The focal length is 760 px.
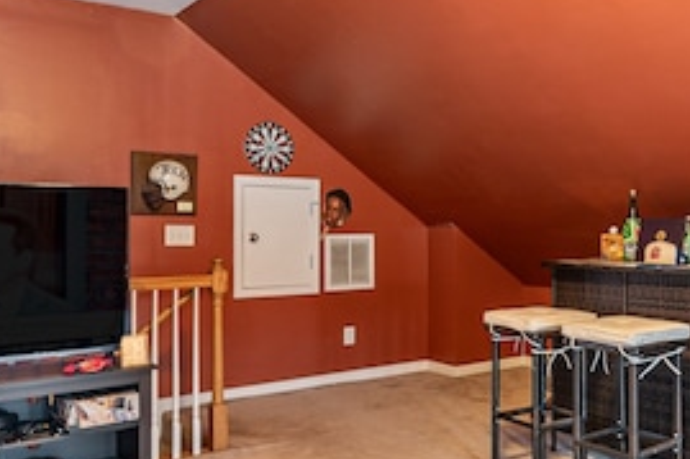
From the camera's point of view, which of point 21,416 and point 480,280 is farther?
point 480,280

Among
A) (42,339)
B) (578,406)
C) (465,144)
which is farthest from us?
(465,144)

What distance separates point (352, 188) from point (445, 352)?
1.54 meters

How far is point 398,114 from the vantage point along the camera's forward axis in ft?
15.7

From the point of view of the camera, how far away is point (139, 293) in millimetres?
5003

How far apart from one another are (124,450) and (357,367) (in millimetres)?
2534

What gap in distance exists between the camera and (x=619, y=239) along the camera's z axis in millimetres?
3764

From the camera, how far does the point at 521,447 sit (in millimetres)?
4033

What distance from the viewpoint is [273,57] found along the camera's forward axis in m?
5.04

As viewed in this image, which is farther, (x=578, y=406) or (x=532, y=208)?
(x=532, y=208)

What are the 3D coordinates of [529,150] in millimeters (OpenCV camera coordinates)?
(1068, -453, 4238)

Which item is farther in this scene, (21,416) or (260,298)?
(260,298)

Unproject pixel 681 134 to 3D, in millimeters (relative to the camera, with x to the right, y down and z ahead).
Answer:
(1574, -450, 3343)

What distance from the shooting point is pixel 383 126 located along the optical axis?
200 inches

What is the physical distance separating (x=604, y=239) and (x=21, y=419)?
2.90 meters

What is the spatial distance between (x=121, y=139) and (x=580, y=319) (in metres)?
3.20

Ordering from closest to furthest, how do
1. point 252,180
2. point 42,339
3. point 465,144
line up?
1. point 42,339
2. point 465,144
3. point 252,180

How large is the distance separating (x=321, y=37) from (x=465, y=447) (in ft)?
7.97

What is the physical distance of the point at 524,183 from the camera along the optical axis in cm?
465

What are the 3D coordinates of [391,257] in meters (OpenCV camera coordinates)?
(0.41, 0.23, 6.16)

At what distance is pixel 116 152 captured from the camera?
17.0 feet

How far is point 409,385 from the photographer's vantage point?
5.74 metres

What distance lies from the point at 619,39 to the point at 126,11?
3.28m
